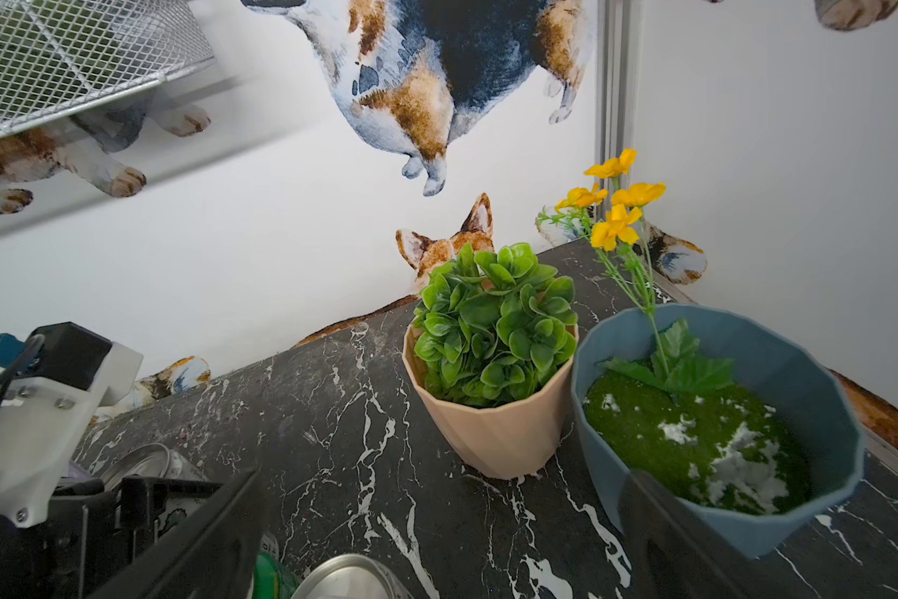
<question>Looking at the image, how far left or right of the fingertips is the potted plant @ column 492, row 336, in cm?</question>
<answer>3.2 right</answer>
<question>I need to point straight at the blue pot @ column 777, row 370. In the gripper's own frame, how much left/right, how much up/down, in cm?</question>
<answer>20.9 right, 5.9 down</answer>
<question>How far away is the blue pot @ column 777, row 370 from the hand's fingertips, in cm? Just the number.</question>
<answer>24.7</answer>
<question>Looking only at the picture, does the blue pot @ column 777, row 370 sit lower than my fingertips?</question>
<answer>no</answer>
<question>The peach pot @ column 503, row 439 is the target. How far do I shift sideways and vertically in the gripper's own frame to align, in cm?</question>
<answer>4.1 right, 11.9 down</answer>
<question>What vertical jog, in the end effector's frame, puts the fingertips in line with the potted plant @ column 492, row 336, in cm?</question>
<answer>5.3 down</answer>
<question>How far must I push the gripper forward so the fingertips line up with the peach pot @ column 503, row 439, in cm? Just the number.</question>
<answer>11.9</answer>
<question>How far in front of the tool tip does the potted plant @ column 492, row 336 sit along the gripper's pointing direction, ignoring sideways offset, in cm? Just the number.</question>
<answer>14.2</answer>
